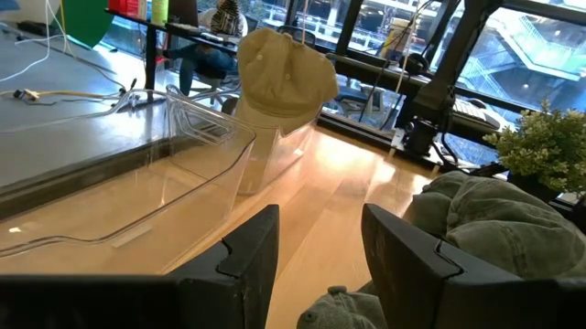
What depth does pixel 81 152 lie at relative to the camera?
1.188ft

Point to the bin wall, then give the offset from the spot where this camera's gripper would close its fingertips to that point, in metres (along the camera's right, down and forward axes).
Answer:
(198,174), offset (-0.148, -0.010, 0.310)

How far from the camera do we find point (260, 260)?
0.072 meters

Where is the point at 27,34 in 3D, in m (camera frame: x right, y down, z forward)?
(-3.279, -1.636, 3.601)

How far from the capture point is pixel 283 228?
1.191 ft

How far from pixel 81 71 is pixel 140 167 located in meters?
3.670

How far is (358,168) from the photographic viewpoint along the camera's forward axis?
23.28 inches

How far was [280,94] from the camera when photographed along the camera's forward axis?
482mm

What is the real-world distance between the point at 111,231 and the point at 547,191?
2.108 ft

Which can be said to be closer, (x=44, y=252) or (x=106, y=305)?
(x=106, y=305)

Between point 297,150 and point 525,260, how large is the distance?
1.226 feet

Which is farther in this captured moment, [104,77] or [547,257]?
[104,77]

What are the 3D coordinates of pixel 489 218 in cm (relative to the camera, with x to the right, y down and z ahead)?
(22.2, 5.9, 33.7)

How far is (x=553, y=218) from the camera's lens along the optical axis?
316 mm

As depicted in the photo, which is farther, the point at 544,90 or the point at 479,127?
the point at 544,90

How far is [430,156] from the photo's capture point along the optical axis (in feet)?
2.309

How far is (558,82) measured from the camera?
2.431m

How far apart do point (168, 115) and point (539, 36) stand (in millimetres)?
3108
